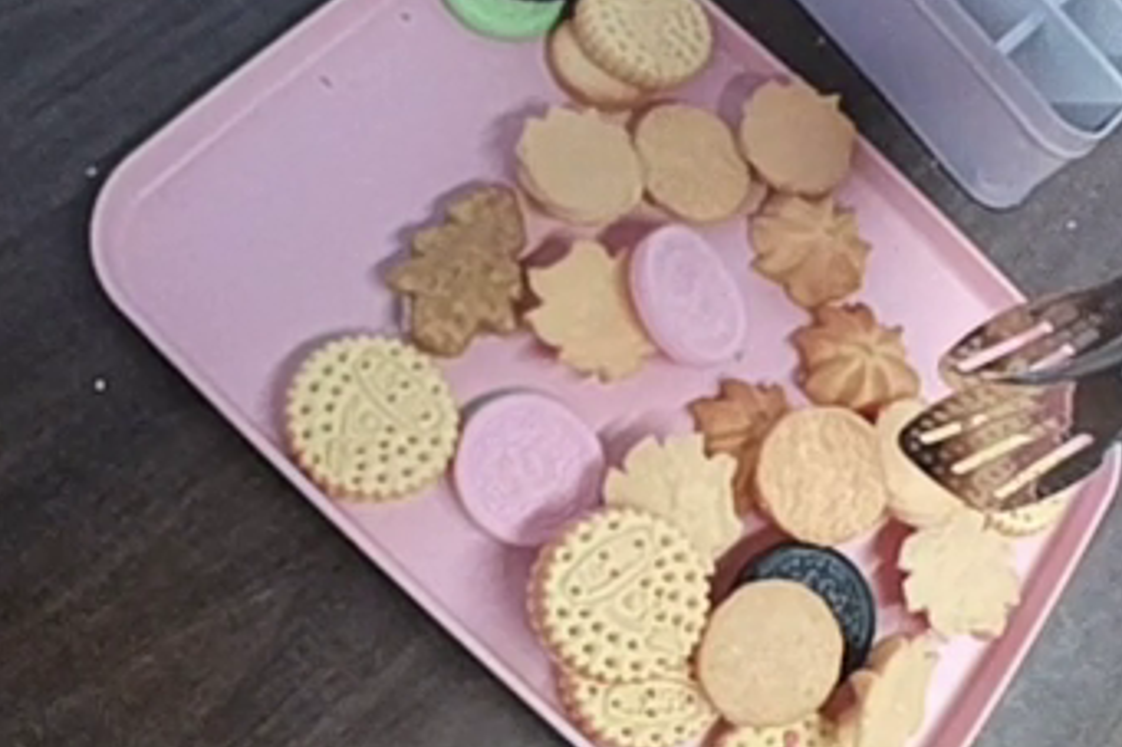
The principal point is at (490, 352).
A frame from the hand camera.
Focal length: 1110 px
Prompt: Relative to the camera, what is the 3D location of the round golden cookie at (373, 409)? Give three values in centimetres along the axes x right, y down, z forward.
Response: (-3.3, 1.5, 30.2)

